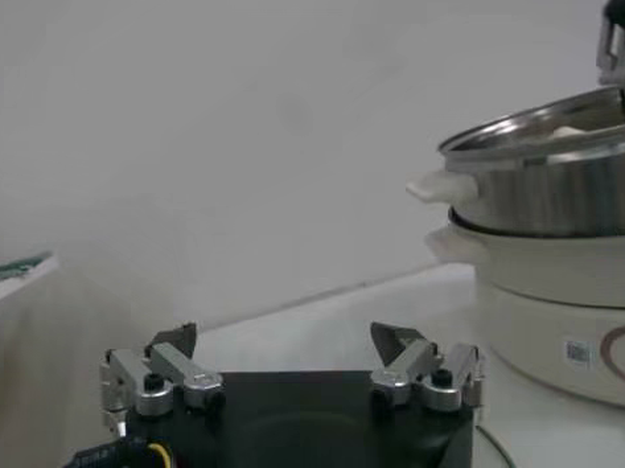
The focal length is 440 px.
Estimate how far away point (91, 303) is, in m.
0.765
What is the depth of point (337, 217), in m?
0.715
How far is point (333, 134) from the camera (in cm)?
68.8
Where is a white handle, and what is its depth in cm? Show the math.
Location: (444, 187)
Opposite edges: (407, 187), (477, 187)
Span in pixels = 477 − 407 = 70 px
Actual span ≈ 6.4 cm
Distance = focal length × actual span ÷ span in pixels = 440 × 6.4 ÷ 70 = 40.2 cm
